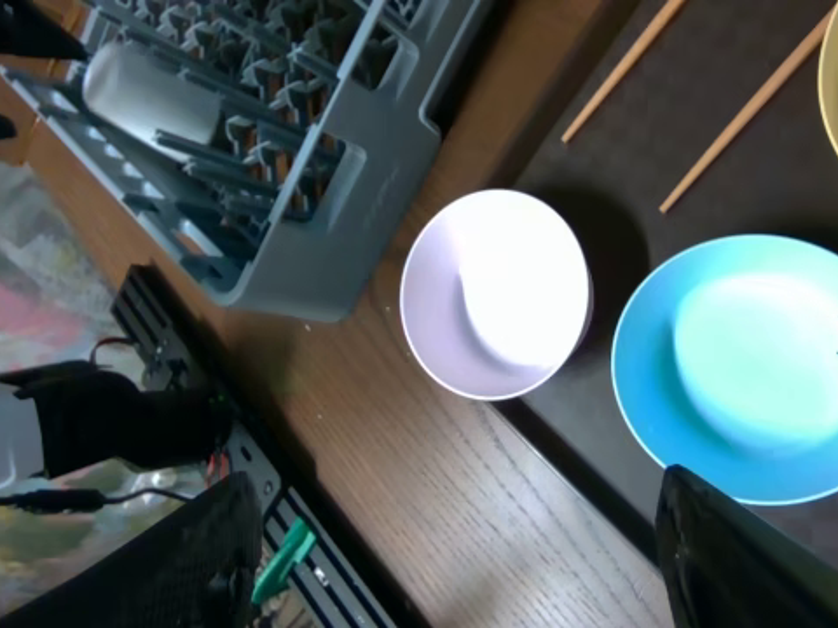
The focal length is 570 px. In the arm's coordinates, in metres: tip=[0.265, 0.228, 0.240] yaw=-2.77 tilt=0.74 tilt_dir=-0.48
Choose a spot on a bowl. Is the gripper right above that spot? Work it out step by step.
Bowl: pixel (763, 368)
Where the gripper would land: (681, 418)
Offset right in the picture ≈ 0.038 m
Offset up in the picture ≈ 0.026 m
Picture right, in the arm's axes = (cos(yaw), sin(yaw)) = (cos(-2.77), sin(-2.77)) = (-0.932, -0.363)
Picture up, in the arm's axes = (-sin(yaw), cos(yaw)) = (0.363, -0.932)
Move = offset right * picture right + offset up * picture up = 0.038 * (-0.932, -0.363) + 0.026 * (0.363, -0.932) = (-0.026, -0.038) m
New position = tip + move = (0.265, 0.228) + (-0.026, -0.038) = (0.239, 0.190) m
Length of the move = sqrt((-0.026)^2 + (-0.038)^2) = 0.046 m
Lined up (within 0.02 m)? 0.046 >= 0.02, so no
